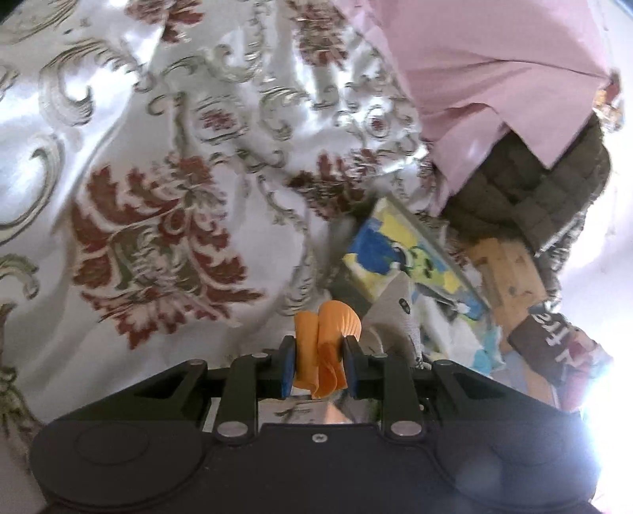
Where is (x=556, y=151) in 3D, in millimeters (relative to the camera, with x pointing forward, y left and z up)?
(557, -640, 329)

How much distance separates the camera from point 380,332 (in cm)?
22.7

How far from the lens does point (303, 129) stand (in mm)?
357

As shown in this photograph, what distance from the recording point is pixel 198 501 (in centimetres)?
3.7

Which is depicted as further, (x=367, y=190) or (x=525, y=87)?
(x=525, y=87)

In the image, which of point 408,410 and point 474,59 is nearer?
point 408,410

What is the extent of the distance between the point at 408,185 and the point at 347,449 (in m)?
0.564

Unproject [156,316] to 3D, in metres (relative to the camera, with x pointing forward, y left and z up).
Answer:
(0.137, 0.086, -0.022)

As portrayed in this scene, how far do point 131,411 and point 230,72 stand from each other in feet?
1.127

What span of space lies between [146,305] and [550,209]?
2.711 ft

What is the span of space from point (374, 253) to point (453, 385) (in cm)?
36.7

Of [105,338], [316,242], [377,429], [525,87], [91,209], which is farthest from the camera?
[525,87]

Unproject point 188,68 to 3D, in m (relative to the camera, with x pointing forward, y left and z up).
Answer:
(0.241, 0.143, 0.223)

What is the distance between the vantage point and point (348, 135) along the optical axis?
41.7 centimetres

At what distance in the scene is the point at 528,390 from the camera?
0.508 metres

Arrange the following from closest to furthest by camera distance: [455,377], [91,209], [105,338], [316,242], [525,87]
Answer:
[455,377], [105,338], [91,209], [316,242], [525,87]

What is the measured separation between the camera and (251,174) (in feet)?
1.029

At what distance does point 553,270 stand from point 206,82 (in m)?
1.053

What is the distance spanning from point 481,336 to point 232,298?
1.696 feet

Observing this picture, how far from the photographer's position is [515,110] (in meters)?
0.565

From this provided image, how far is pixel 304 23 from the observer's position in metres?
0.345

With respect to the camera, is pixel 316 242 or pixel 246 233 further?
pixel 316 242

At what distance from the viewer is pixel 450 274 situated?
1.809ft
